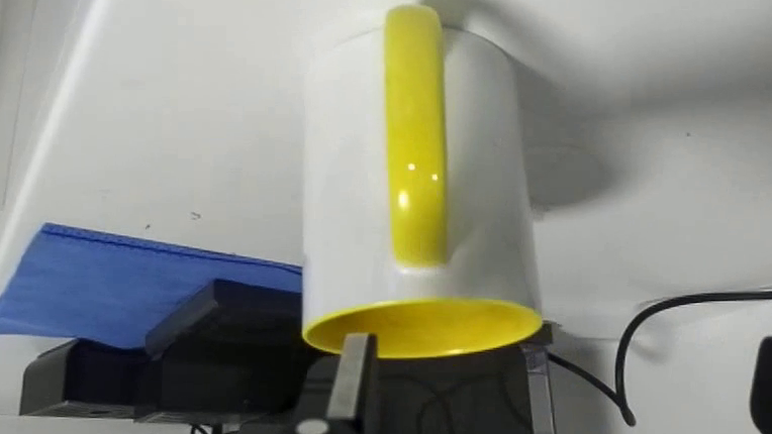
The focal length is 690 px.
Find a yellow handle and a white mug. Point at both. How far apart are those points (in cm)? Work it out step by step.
Yellow handle: pixel (411, 29), depth ≈ 19.5 cm
White mug: pixel (420, 277), depth ≈ 19.9 cm
Offset in the image plane ≈ 7.0 cm
Depth offset = 19.9 - 19.5 = 0.4 cm
Straight-line distance = √(offset in the image plane² + depth offset²) = √(7.0² + 0.4²) = 7.0 cm
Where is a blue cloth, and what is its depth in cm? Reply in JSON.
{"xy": [97, 284], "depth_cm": 46.0}
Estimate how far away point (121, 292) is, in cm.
47.6
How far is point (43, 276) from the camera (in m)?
0.44
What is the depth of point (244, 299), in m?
0.47
